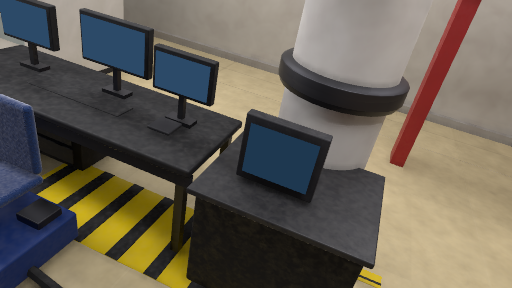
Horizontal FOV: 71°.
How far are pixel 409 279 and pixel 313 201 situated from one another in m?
1.272

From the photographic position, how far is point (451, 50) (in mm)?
3420

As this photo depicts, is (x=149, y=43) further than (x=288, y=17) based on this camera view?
No

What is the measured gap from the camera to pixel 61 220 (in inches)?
89.52

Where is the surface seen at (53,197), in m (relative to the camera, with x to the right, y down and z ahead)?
(-1.539, 0.407, 2.720)

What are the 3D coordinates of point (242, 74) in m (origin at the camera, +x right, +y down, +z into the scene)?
(-0.217, -1.116, 5.746)

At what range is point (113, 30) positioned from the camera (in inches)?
95.89

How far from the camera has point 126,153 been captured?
2.171 meters

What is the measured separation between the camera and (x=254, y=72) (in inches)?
233.37

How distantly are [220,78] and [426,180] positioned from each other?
3161mm

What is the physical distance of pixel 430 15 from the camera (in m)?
5.000

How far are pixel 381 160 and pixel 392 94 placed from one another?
7.451ft

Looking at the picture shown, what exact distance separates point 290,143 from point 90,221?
1.669 metres

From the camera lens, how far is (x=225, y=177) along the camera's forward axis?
203.2 centimetres

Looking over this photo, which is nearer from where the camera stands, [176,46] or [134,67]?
[134,67]

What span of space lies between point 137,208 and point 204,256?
889mm

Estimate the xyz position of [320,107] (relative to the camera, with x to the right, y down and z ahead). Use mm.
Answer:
(383, -217, 2127)

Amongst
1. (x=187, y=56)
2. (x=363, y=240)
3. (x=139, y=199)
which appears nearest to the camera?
(x=363, y=240)

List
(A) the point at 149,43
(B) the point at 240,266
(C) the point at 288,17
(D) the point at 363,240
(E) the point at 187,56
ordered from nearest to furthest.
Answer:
(D) the point at 363,240 < (B) the point at 240,266 < (E) the point at 187,56 < (A) the point at 149,43 < (C) the point at 288,17

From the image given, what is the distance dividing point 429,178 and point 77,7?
4.383m

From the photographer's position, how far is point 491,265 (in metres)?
2.959

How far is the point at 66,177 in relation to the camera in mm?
2935

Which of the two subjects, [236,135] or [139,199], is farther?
[236,135]
